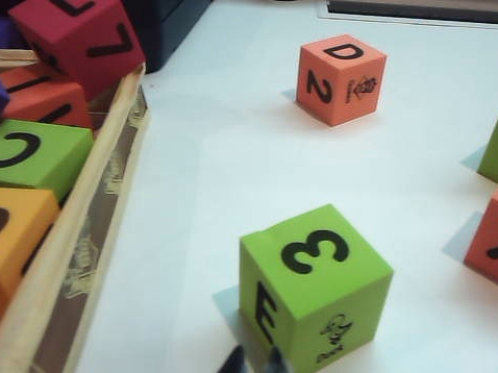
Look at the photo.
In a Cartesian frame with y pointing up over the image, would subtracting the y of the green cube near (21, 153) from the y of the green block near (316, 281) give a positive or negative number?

Negative.

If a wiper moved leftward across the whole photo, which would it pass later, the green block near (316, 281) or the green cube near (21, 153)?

The green cube.

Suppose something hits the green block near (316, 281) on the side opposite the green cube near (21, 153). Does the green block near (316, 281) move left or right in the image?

Left.

